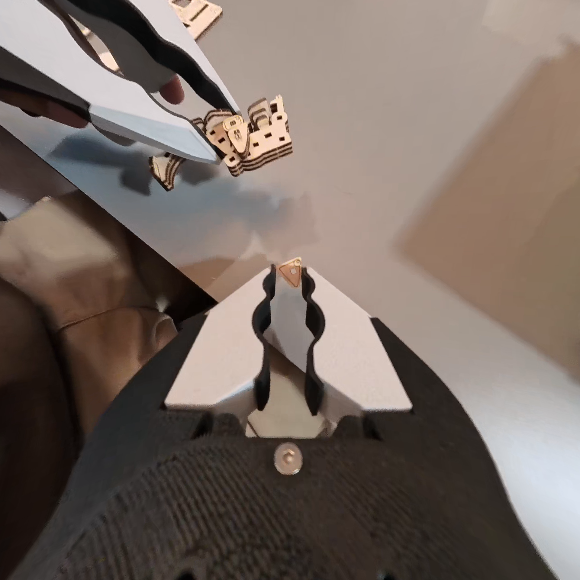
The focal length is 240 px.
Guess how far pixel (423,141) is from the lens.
0.200 meters
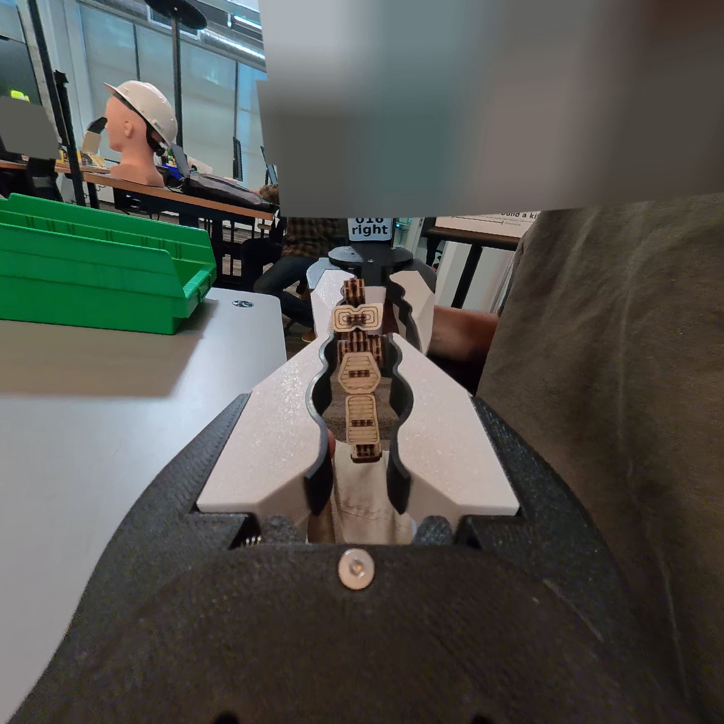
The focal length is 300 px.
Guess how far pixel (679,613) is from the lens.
0.120 meters
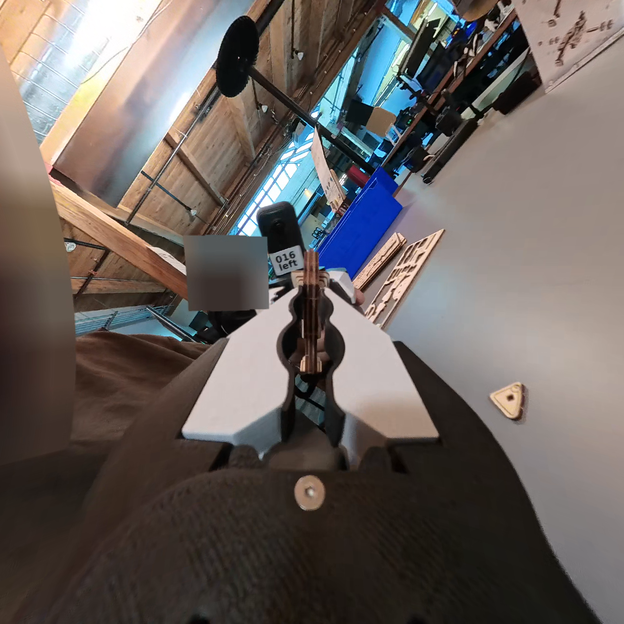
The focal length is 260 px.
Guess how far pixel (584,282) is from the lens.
0.140 meters
